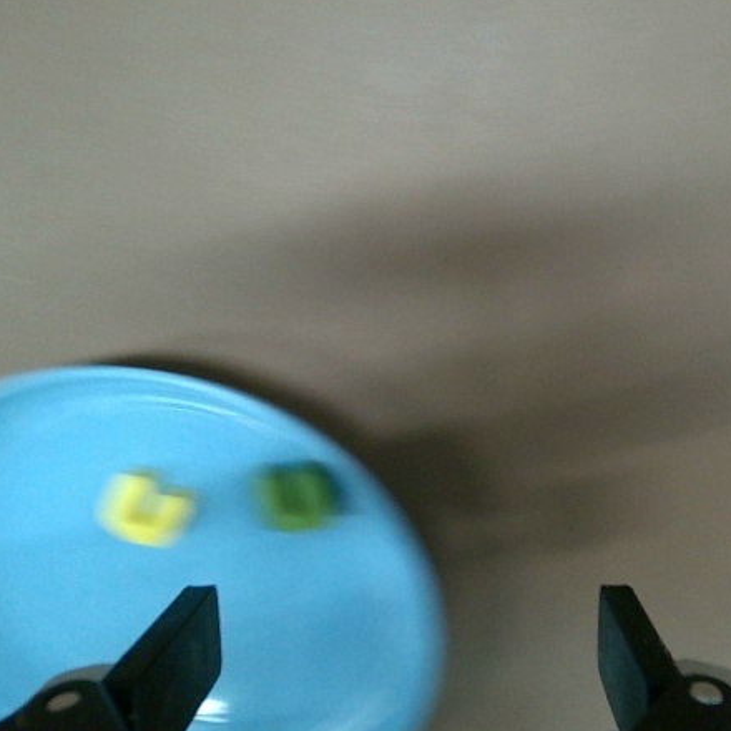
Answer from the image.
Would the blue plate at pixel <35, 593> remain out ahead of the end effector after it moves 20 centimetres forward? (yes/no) no
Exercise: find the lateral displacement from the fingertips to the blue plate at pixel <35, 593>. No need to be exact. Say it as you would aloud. left fifteen centimetres
